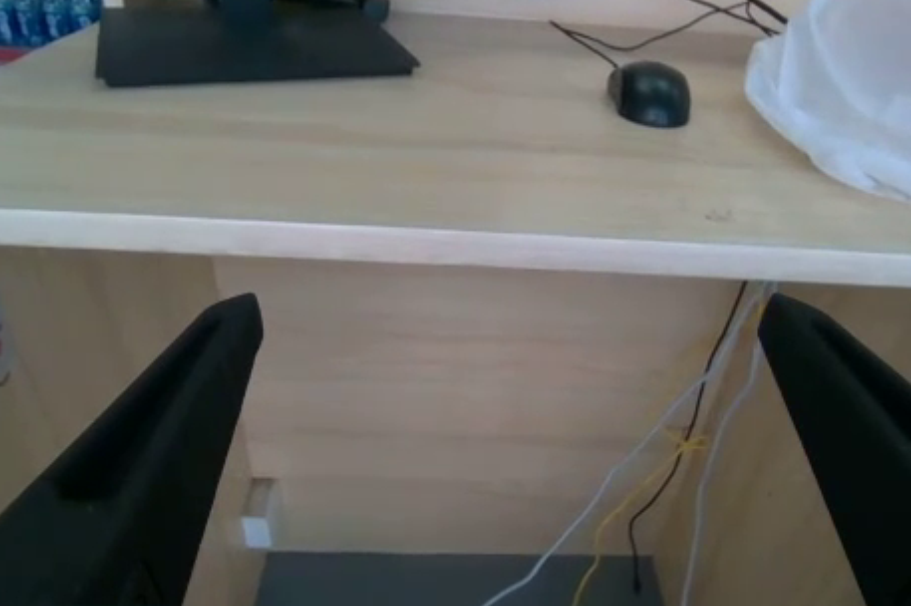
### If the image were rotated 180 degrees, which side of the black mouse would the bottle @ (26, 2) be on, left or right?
right

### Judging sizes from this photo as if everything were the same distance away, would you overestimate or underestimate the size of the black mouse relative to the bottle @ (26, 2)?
overestimate

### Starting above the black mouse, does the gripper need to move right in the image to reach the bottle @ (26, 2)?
no

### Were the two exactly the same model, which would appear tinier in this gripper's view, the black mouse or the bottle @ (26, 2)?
the bottle

